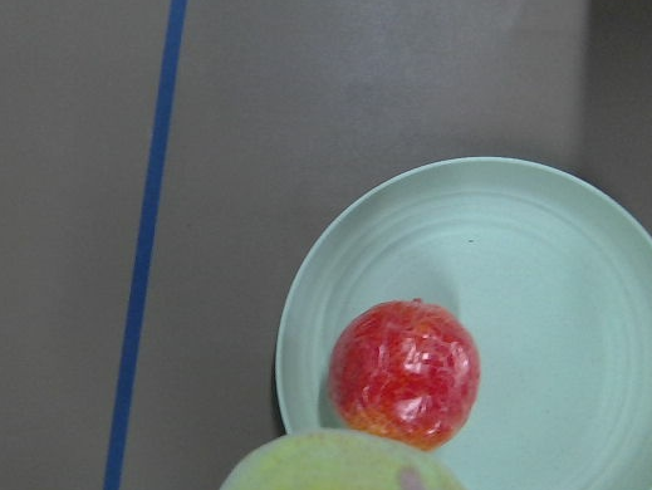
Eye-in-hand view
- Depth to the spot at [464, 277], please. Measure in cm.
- The depth is 35.5cm.
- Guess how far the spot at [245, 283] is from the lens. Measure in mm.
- It's roughly 358mm from the lens.
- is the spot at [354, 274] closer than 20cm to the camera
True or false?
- False
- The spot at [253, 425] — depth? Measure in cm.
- It's 35.0cm away.
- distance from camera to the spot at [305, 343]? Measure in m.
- It's 0.347m away.
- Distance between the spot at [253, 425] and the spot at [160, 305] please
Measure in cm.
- Close to 9.3cm.
